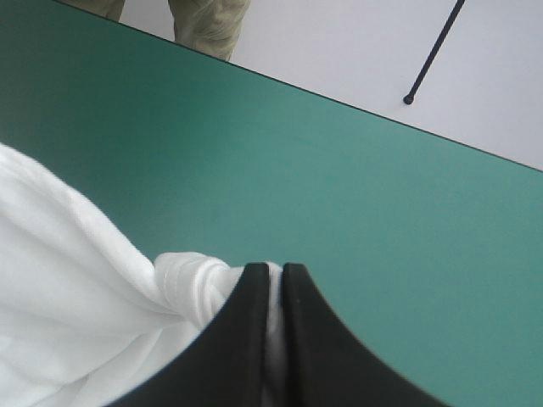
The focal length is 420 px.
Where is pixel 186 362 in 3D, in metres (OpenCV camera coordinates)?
(-0.014, 0.030, 0.072)

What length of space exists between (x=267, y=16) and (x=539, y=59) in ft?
3.106

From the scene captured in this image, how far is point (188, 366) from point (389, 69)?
1369 millimetres

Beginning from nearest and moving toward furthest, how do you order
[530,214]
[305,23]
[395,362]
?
1. [395,362]
2. [530,214]
3. [305,23]

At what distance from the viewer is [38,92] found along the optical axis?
35.4cm

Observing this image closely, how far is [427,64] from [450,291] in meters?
0.999

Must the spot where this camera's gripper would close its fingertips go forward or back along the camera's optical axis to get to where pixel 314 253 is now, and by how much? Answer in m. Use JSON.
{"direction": "forward", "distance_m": 0.213}

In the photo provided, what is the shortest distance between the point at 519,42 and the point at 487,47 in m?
0.139

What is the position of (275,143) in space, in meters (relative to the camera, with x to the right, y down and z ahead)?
(0.004, -0.036, 0.373)

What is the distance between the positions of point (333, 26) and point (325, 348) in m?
1.395

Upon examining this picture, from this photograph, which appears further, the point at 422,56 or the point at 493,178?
the point at 422,56

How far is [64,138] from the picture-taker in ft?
1.120

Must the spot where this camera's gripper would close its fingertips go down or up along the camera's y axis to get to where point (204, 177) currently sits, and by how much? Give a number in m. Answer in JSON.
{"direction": "up", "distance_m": 0.037}

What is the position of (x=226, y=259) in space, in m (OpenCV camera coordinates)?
(-0.034, 0.058, 0.322)

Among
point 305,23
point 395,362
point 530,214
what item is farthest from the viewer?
point 305,23

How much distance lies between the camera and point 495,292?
1.139 ft

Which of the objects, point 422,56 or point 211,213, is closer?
point 211,213

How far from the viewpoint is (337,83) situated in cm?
127.1

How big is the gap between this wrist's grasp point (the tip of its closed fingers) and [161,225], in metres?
0.220

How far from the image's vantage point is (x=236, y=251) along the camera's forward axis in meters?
0.326

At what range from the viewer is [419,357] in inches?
12.36

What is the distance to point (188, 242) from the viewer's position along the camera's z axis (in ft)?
1.059

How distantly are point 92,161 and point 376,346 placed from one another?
26.2cm

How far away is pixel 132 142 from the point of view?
350mm

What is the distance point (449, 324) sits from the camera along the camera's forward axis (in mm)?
329

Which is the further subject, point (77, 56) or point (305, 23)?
point (305, 23)

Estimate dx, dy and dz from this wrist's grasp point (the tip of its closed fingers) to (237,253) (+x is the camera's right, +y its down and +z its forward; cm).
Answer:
(-2.6, 2.2, 20.3)
